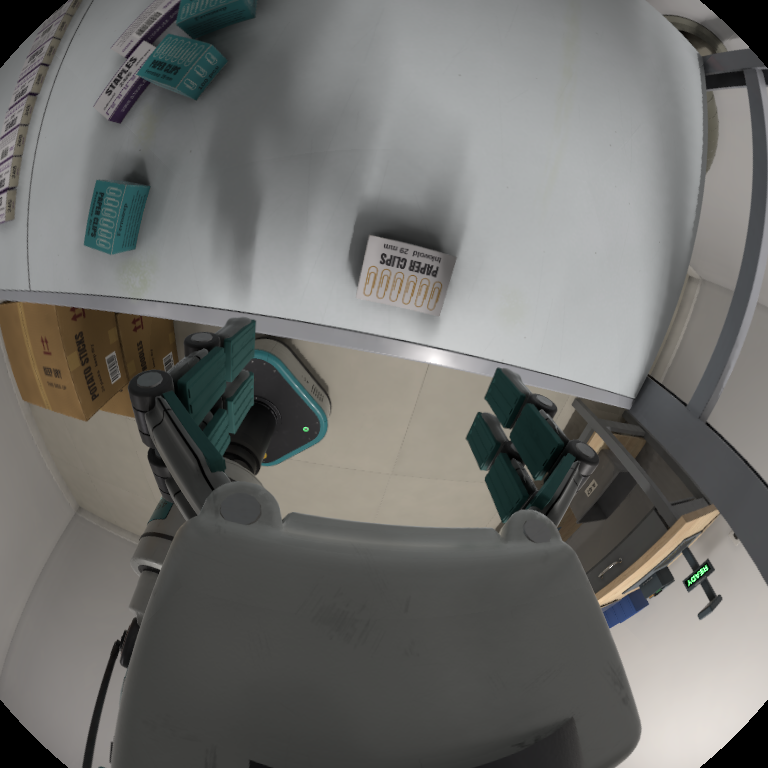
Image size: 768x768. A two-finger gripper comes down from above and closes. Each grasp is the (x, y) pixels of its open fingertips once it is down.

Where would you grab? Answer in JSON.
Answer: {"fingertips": [[391, 314], [414, 227]]}

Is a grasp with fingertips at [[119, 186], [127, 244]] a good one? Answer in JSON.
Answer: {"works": false, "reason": "too_narrow"}

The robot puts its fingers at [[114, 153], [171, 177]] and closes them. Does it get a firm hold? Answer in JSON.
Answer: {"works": false, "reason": "slips"}

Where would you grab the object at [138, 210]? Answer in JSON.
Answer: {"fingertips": [[116, 169], [132, 263]]}

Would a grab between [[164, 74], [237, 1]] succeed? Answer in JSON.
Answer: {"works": false, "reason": "finger_hits_object"}

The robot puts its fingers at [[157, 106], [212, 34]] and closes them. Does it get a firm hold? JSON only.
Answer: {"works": true}

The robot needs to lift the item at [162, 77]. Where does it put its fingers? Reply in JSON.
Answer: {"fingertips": [[162, 102], [212, 39]]}

